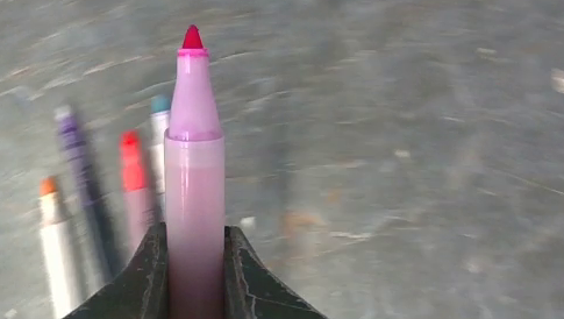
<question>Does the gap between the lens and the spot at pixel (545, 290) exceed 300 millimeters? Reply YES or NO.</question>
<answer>NO</answer>
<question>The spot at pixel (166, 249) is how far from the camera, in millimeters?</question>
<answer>118 millimeters</answer>
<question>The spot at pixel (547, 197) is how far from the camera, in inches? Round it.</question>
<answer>9 inches</answer>
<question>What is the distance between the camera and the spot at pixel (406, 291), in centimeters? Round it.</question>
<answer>23 centimeters</answer>
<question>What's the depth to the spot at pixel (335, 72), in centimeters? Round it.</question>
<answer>22 centimeters</answer>
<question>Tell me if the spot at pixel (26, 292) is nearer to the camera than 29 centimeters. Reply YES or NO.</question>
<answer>YES</answer>
